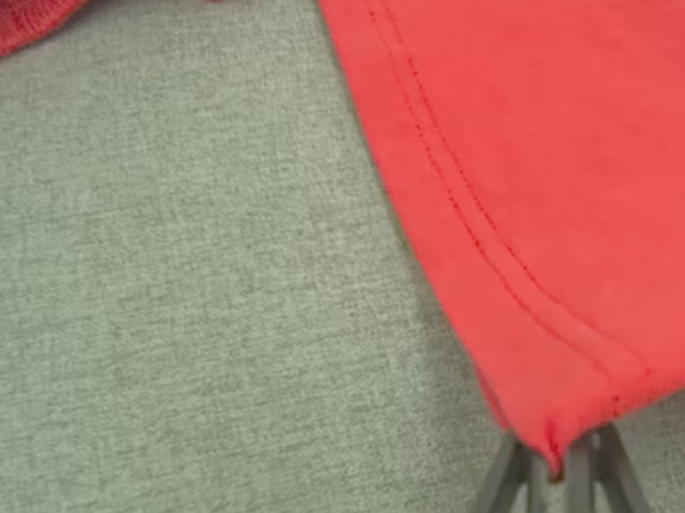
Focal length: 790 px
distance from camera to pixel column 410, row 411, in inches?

About 6 in.

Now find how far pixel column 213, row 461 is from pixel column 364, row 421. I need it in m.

About 0.03 m.

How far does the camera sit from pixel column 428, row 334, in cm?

About 16 cm.

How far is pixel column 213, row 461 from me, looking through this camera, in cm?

About 15 cm.

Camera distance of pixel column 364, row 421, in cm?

About 15 cm.

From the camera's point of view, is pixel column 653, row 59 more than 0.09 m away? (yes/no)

Yes.

